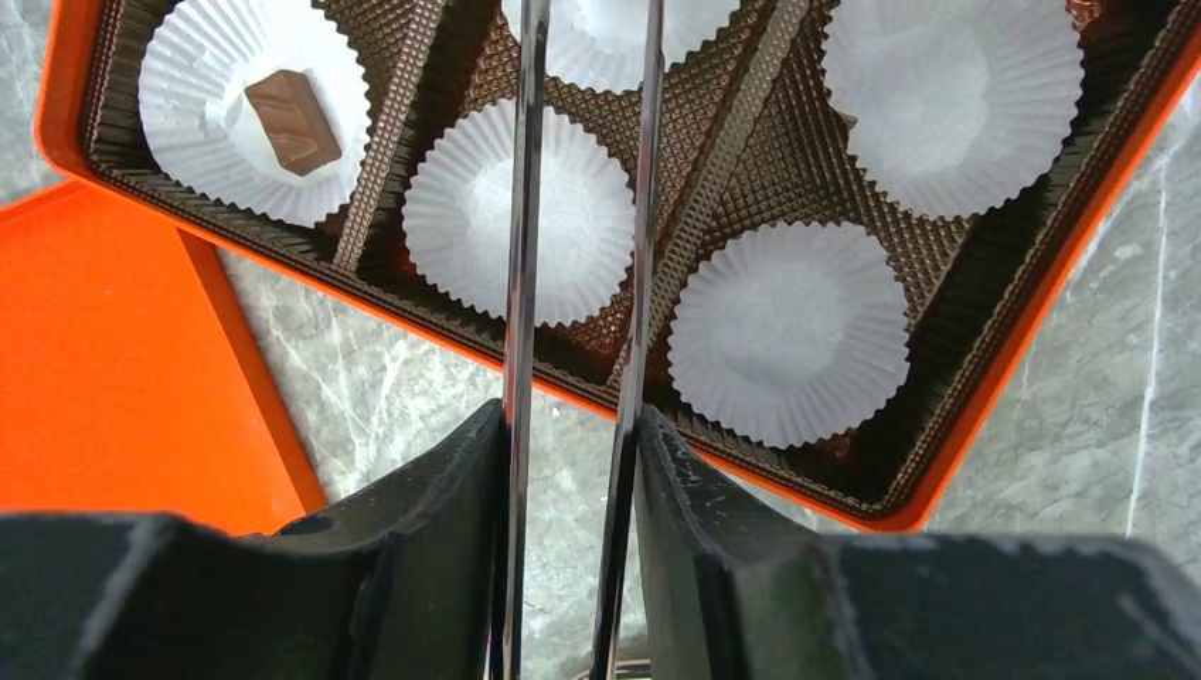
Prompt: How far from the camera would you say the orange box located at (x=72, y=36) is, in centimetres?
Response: The orange box located at (x=72, y=36) sits about 19.9 centimetres away.

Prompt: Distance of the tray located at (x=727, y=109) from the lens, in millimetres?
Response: Estimated at 187 millimetres.

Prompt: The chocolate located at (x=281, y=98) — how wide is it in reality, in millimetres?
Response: Around 23 millimetres, I'd say.

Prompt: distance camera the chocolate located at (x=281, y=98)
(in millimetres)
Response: Somewhere near 229 millimetres.

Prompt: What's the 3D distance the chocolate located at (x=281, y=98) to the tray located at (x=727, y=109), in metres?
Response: ~0.167 metres

